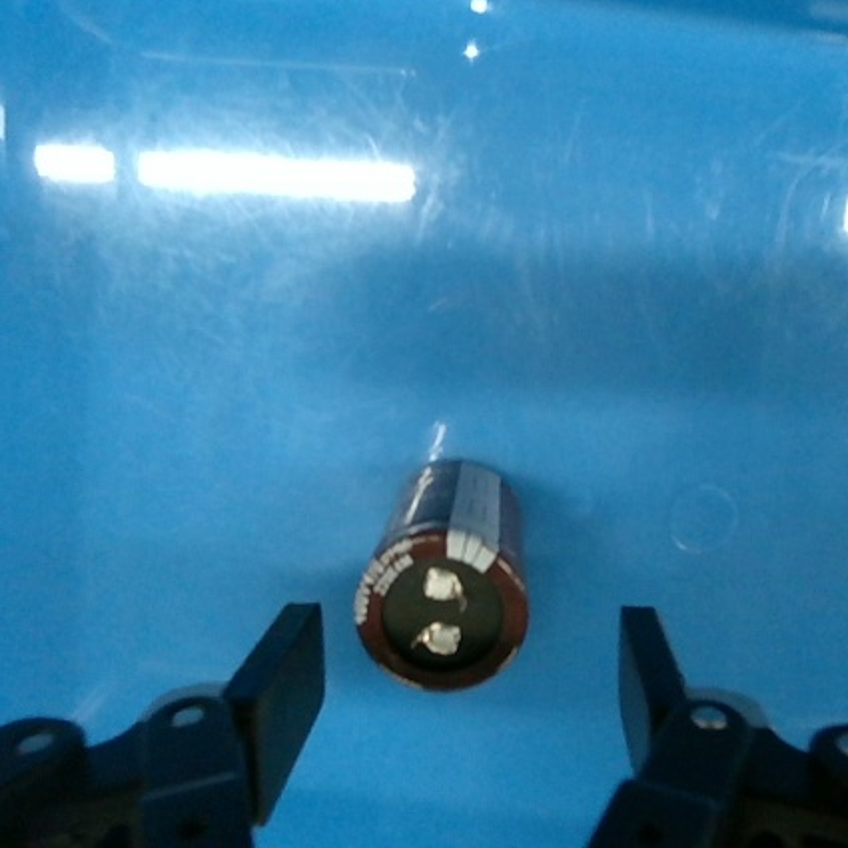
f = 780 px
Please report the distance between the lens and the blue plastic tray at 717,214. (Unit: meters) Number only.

0.170

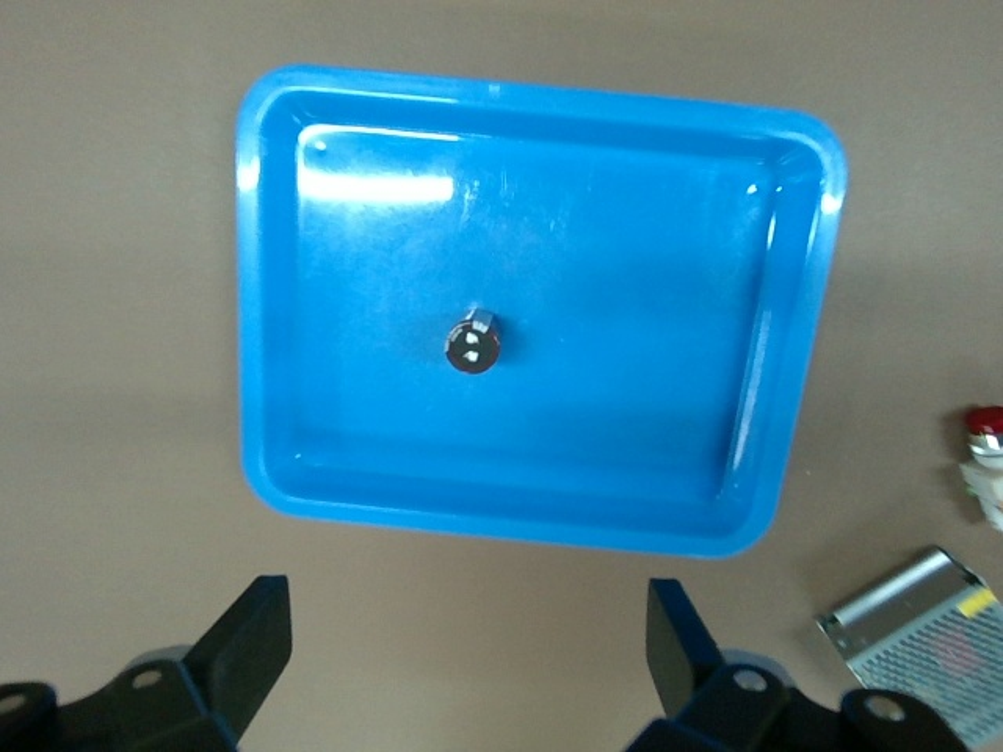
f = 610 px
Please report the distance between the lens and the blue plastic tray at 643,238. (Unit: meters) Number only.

0.366

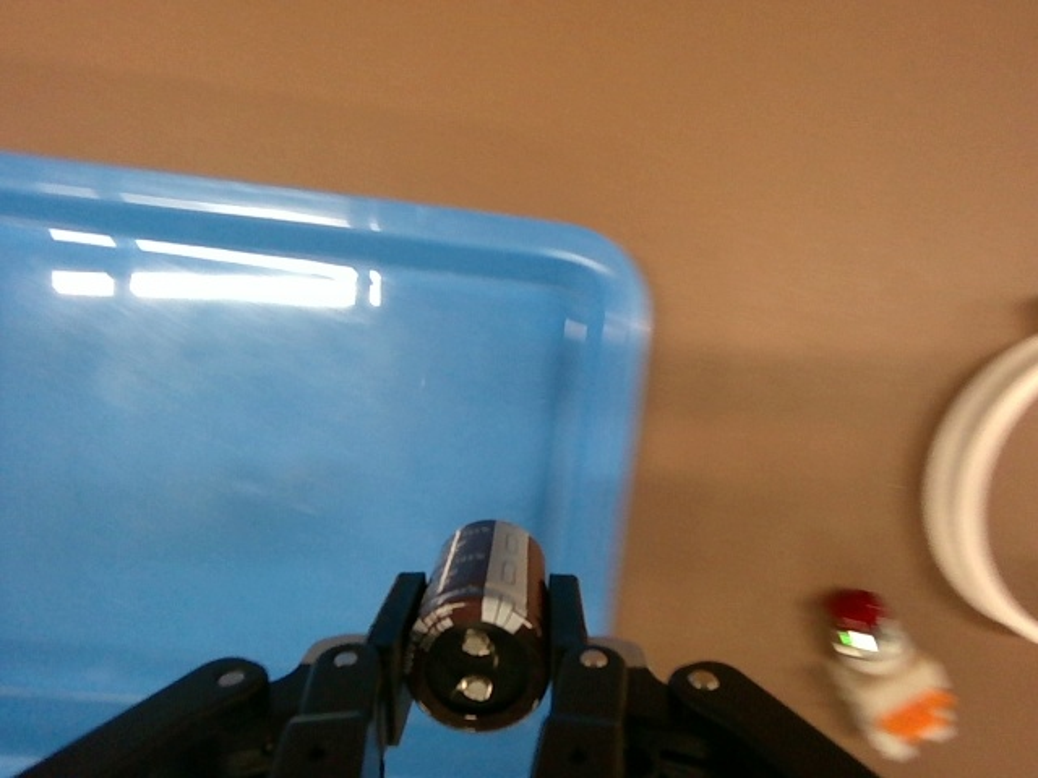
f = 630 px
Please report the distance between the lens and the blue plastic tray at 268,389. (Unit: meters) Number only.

0.284

